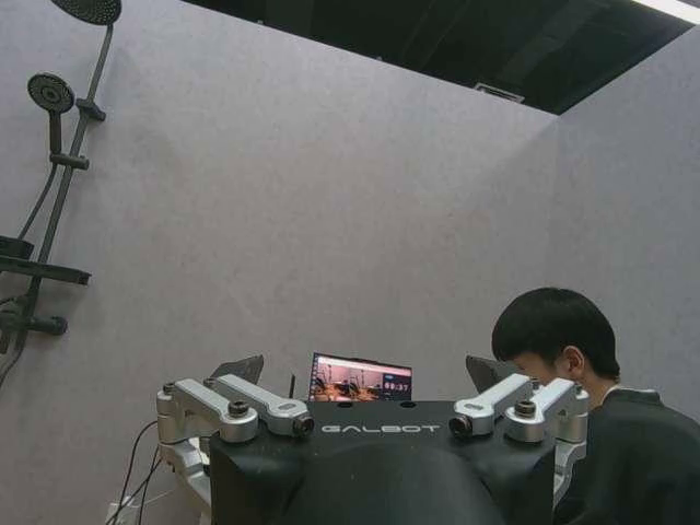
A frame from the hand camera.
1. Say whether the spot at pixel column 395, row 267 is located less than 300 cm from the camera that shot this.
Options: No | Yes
Yes
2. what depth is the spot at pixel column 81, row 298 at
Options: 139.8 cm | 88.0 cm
139.8 cm
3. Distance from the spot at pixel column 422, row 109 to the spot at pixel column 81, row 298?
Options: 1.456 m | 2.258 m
1.456 m
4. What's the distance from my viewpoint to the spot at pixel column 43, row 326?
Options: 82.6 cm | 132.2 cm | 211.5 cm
132.2 cm
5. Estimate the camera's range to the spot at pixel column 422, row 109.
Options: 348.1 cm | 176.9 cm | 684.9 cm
176.9 cm
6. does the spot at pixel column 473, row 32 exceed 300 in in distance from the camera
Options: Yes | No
No
